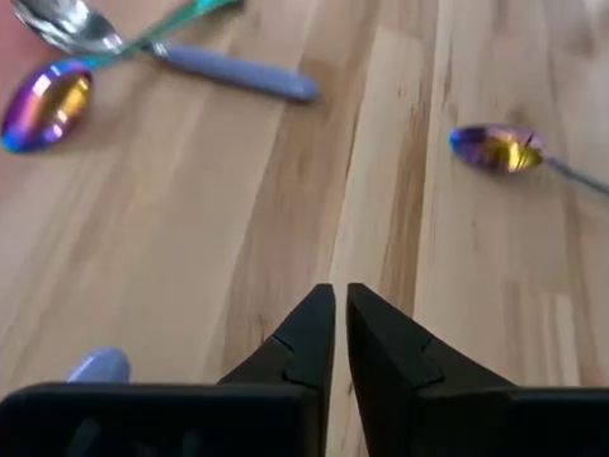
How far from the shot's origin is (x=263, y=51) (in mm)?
254

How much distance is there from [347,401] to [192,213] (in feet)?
0.363

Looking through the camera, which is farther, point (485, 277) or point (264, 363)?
point (485, 277)

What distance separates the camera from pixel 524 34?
1.023ft

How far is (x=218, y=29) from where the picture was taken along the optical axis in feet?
0.838

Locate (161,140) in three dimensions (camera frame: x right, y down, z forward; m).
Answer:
(-0.074, -0.046, 0.213)

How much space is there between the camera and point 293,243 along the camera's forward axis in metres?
0.201

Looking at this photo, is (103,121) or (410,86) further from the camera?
(410,86)

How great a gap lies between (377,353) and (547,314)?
0.176 metres

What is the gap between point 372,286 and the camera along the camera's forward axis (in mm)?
198

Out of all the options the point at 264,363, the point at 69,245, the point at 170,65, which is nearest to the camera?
the point at 264,363

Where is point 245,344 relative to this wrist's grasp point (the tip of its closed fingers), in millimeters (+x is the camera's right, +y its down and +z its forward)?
(-36, 30, 66)

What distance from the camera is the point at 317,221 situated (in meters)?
0.209

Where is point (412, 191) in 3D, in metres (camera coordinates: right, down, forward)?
(0.060, -0.021, 0.227)

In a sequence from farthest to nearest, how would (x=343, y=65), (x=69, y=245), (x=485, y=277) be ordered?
(x=343, y=65) → (x=485, y=277) → (x=69, y=245)

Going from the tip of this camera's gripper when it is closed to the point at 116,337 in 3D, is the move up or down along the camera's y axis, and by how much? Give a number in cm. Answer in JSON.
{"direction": "down", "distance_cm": 2.4}

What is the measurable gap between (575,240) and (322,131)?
0.518 feet

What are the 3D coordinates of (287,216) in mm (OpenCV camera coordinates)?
(-9, -6, 207)

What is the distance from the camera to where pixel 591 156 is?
267mm

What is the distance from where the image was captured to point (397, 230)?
21.5cm

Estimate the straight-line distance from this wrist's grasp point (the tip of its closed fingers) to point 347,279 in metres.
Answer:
0.088

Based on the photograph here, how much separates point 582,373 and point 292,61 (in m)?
0.233

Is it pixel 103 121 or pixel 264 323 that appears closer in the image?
pixel 264 323

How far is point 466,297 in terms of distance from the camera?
0.670 feet

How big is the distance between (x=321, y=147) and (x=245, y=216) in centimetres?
6.1

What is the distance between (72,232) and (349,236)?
0.129 metres

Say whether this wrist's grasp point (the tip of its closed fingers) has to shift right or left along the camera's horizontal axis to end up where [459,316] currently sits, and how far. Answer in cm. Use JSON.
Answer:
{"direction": "right", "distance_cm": 6.5}
